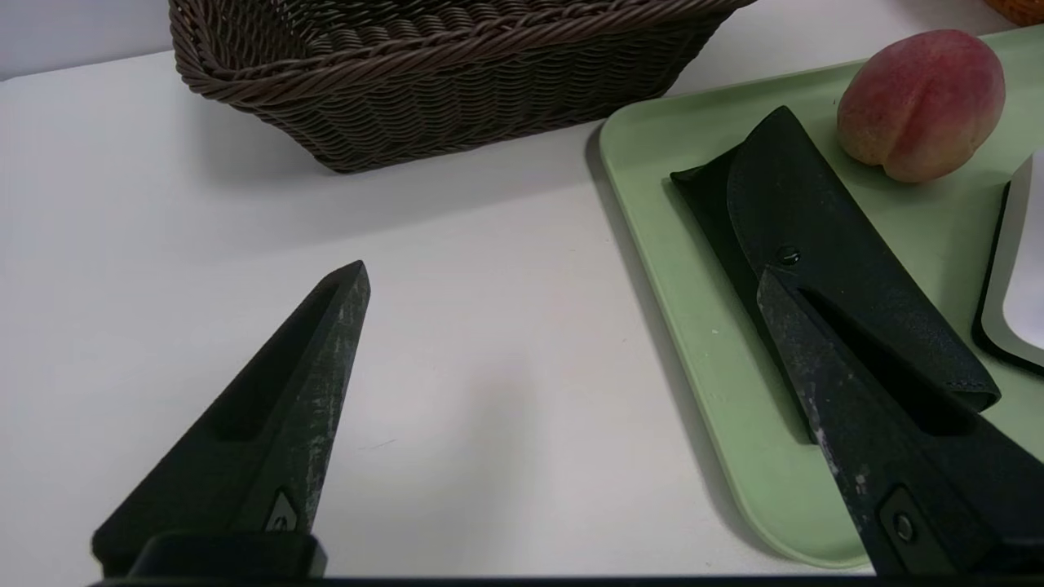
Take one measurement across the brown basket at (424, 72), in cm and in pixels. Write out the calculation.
True size: about 26.5 cm
Edges: (188, 86), (670, 86)
Size in pixels = 670 - 188 = 482 px
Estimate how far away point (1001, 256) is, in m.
0.256
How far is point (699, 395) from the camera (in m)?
0.243
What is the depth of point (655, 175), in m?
0.316
